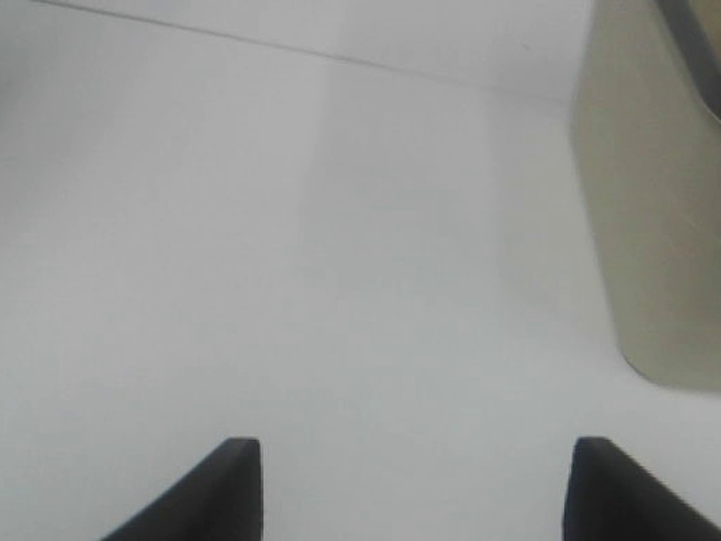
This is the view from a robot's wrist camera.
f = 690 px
Input: How far to the left or right of where the gripper is pointing is the beige bin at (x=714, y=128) (cm)? Reply in plain English.
Output: Close to 15.6 cm right.
Input: Along the approach axis, how far is the beige bin ahead of the jaws (cm)? Reply in plain English.
Output: 25.7 cm from the fingertips.
